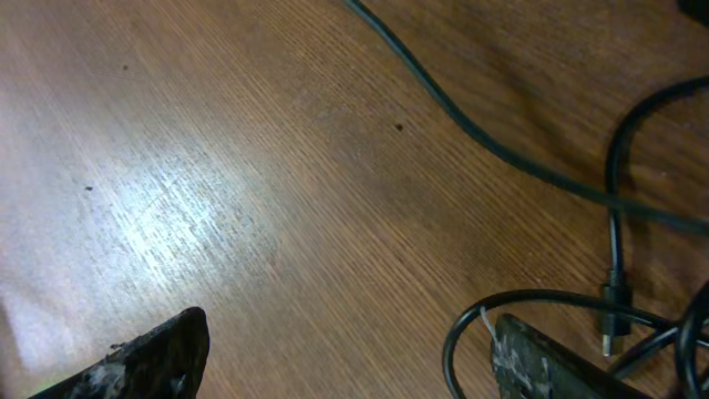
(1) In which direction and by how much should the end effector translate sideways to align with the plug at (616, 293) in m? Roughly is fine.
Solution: 0.09 m to the right
